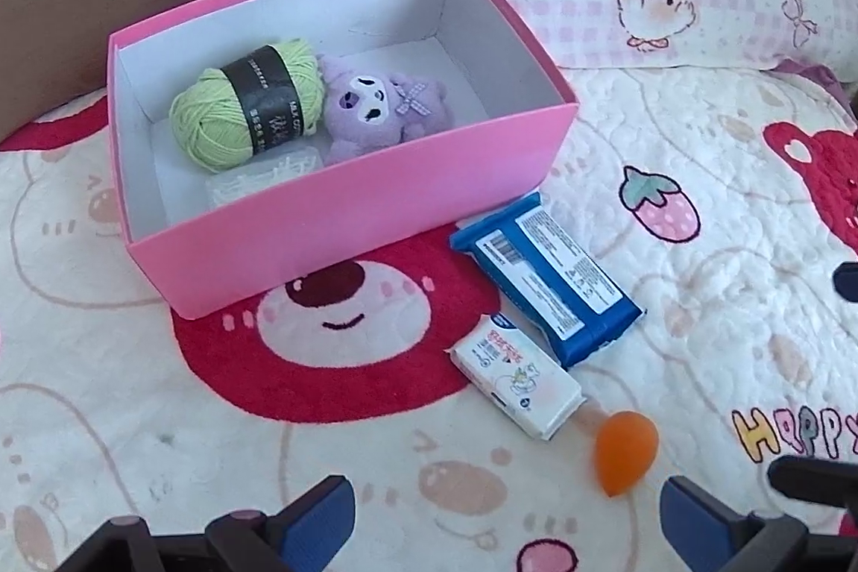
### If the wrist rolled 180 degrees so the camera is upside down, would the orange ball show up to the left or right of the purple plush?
Left.

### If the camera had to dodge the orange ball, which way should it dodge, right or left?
Left.

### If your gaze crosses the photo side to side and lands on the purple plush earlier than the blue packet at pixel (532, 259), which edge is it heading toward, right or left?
Right.

